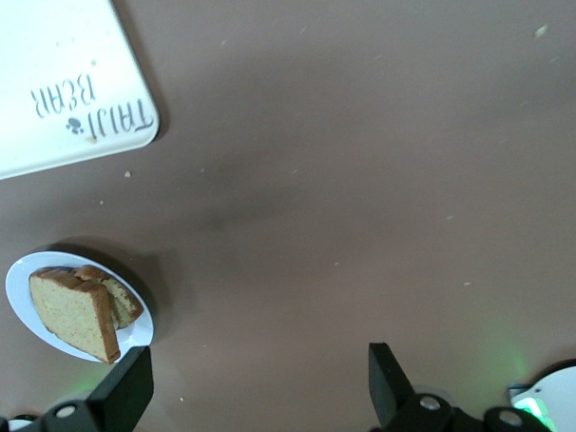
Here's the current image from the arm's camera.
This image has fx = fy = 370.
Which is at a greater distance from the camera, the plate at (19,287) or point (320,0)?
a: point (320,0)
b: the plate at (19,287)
b
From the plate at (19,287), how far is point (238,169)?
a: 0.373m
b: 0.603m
a
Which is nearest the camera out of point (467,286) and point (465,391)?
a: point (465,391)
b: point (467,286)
b
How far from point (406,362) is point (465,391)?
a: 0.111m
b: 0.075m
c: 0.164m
a
